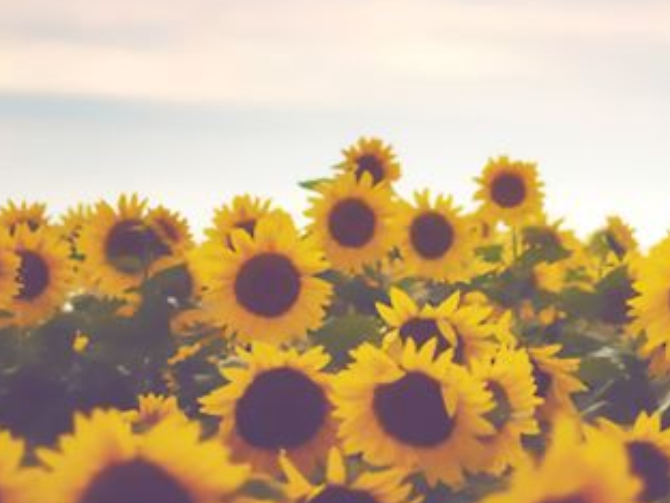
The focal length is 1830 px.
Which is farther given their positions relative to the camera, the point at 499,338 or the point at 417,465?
the point at 499,338

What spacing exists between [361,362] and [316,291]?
2.50 m

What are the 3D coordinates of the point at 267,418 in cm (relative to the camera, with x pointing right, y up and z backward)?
(-18, -45, -497)

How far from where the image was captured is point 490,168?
1325cm

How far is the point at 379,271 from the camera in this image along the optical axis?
9776 millimetres

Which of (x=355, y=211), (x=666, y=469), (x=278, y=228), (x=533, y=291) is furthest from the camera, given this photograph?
(x=533, y=291)

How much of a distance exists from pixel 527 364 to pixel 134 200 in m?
4.18

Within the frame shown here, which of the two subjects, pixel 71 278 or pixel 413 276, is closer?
pixel 71 278

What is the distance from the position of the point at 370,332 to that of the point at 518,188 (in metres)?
6.65

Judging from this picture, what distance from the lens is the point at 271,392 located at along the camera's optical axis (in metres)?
4.98

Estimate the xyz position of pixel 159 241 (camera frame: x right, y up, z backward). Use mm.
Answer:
(-844, 47, -8786)

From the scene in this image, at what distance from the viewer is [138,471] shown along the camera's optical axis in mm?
2846

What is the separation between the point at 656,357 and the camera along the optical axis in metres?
7.40

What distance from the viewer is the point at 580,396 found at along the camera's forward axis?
794 centimetres

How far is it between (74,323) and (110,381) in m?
0.64

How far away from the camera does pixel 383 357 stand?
478 centimetres

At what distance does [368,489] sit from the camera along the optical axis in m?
3.73

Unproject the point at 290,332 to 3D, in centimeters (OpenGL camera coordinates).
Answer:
(-18, -32, -727)

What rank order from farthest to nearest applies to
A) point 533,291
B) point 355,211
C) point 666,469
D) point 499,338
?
point 533,291 > point 355,211 > point 499,338 > point 666,469

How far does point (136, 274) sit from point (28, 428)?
7.40 feet

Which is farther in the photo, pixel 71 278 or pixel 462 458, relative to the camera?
pixel 71 278

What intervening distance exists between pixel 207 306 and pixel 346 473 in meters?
3.56

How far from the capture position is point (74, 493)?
9.15ft
